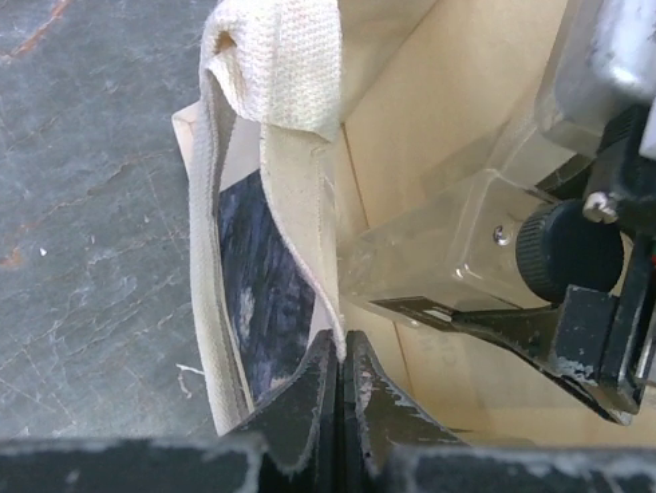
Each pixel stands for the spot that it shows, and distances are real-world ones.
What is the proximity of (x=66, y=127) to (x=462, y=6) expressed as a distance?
0.971ft

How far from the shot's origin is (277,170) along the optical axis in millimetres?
125

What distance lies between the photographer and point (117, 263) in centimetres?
38.2

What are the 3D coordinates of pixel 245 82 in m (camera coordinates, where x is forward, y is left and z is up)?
(0.121, 0.019, 0.037)

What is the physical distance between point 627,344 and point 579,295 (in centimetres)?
1.6

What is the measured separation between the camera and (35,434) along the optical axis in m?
0.343

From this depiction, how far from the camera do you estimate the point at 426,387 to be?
38.1 centimetres

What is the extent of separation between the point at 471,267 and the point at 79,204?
0.307 metres

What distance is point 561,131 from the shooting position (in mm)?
98

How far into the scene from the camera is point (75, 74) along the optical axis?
1.335ft

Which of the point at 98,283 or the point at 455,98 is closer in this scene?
the point at 455,98

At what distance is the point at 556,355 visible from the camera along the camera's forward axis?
0.126 metres

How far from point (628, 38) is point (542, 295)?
11.4cm

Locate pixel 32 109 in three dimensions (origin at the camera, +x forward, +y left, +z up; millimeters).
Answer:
(393, 216, 100)

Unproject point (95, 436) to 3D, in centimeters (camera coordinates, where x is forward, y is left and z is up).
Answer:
(35.2, 15.7, -12.8)

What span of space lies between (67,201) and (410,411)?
1.192 feet

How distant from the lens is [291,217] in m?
0.127

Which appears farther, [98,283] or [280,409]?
[98,283]

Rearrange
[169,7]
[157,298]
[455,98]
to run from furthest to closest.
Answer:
[169,7]
[157,298]
[455,98]

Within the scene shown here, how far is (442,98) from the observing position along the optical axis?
29.6cm

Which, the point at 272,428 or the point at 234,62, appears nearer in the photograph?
the point at 272,428

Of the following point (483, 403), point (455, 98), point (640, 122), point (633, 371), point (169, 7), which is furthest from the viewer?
point (169, 7)
